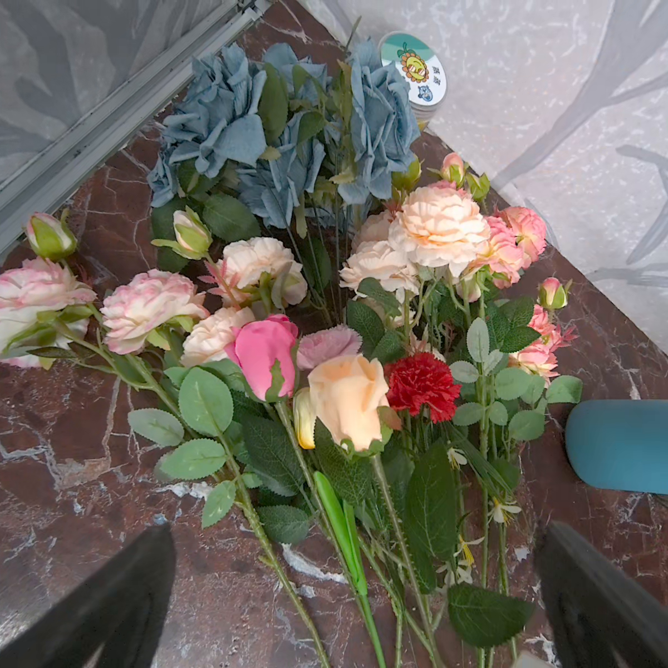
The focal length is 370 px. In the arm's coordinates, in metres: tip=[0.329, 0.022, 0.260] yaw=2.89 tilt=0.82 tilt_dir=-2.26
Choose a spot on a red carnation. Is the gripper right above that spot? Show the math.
Red carnation: at (422, 383)
Going straight down, the gripper lands at: (240, 474)
Offset right in the image ≈ 0.118 m
Offset up in the image ≈ 0.061 m
Image right, in the arm's axes = (cos(yaw), sin(yaw)) = (cos(2.89), sin(2.89)) = (-0.969, 0.249)
Image up, in the arm's axes = (-sin(yaw), cos(yaw)) = (-0.249, -0.969)
Move = offset right × image right + offset up × image up = 0.118 × (-0.969, 0.249) + 0.061 × (-0.249, -0.969) = (-0.130, -0.030) m
New position = tip + move = (0.329, 0.022) + (-0.130, -0.030) = (0.199, -0.008) m
Length of the move = √((-0.130)² + (-0.030)²) = 0.133 m
Lined up (within 0.02 m)? 0.133 ≥ 0.02, so no
